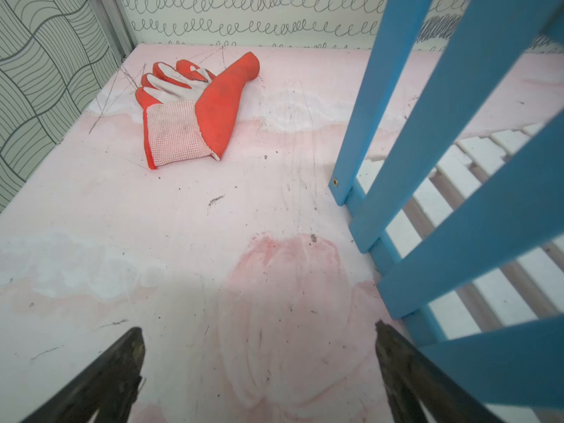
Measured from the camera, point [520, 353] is 8.3 cm away.
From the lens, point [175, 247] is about 16.7 cm away.
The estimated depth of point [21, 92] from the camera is 23.0 cm.
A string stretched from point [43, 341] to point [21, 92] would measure 26.0 cm.
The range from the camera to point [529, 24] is 6.6 cm.
